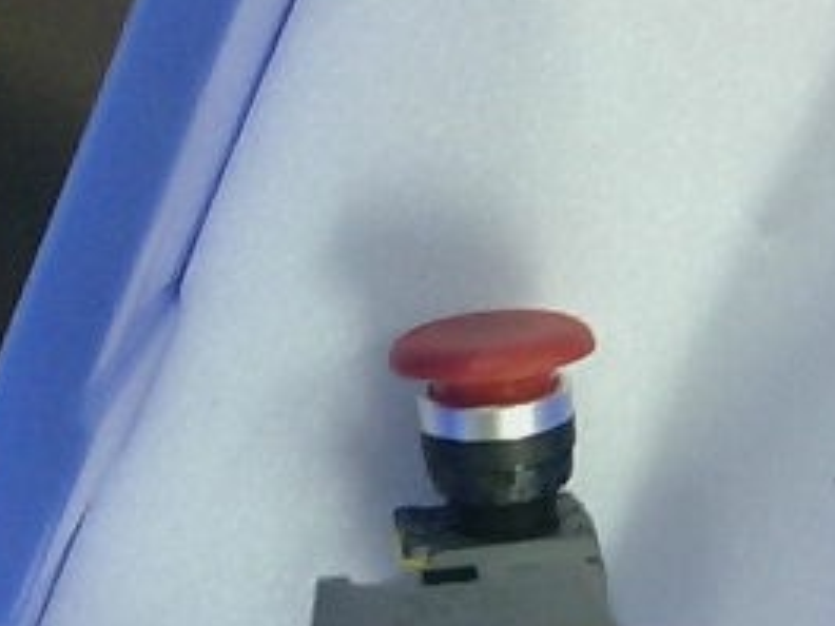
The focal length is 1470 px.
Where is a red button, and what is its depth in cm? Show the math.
Location: (501, 358)
Edges: (390, 358), (580, 358)
Size in pixels = 580 - 390 = 190 px
Actual size ≈ 3.5 cm
Distance = focal length · actual size / size in pixels = 1470 · 3.5 / 190 = 27.1 cm
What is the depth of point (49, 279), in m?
0.183
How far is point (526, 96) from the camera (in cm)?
29.0
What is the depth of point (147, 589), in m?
0.303
